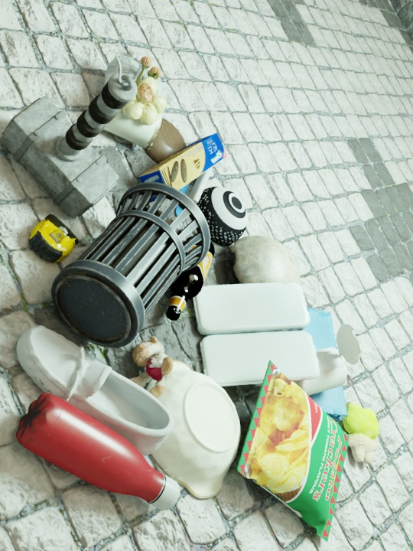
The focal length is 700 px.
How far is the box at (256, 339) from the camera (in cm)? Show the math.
Opposite edges: (199, 348), (317, 349)
Real size ~ 20.3 cm
Size in pixels = sqrt((317 - 199)**2 + (349 - 348)**2) = 118 px
Distance from the camera = focal length * real size / size in pixels = 700 * 20.3 / 118 = 120.4 cm
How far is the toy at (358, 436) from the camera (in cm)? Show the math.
Opposite edges: (362, 407), (357, 462)
Real size ~ 10.8 cm
Size in pixels = sqrt((362 - 357)**2 + (462 - 407)**2) = 55 px
Distance from the camera = focal length * real size / size in pixels = 700 * 10.8 / 55 = 137.5 cm
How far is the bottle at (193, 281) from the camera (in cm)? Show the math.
Opposite edges: (214, 251), (165, 314)
Real size ~ 13.6 cm
Size in pixels = sqrt((214 - 165)**2 + (314 - 251)**2) = 80 px
Distance from the camera = focal length * real size / size in pixels = 700 * 13.6 / 80 = 119.0 cm
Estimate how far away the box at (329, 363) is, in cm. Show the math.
Opposite edges: (351, 327), (309, 395)
Real size ~ 14.1 cm
Size in pixels = sqrt((351 - 309)**2 + (395 - 327)**2) = 80 px
Distance from the camera = focal length * real size / size in pixels = 700 * 14.1 / 80 = 123.4 cm
